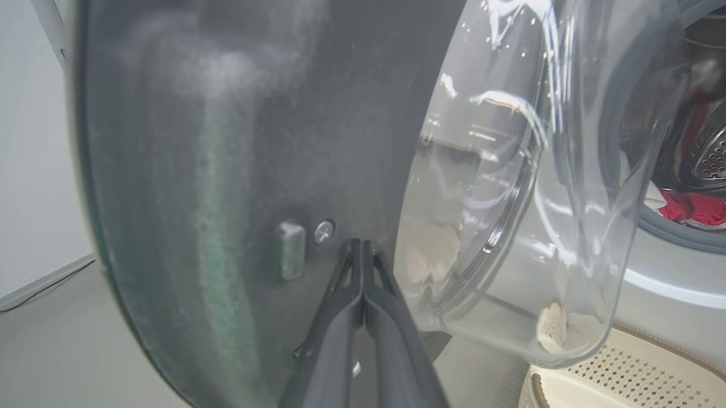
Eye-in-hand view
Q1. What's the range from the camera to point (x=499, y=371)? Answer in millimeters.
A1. approx. 528 millimeters

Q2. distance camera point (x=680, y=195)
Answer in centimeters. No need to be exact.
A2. approx. 39 centimeters

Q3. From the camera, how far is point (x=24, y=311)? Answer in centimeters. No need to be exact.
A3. approx. 58 centimeters

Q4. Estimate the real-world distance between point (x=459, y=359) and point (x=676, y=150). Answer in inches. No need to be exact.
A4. approx. 18 inches

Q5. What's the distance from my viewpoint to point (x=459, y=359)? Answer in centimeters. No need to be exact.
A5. approx. 55 centimeters

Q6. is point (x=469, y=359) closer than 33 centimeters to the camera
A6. no

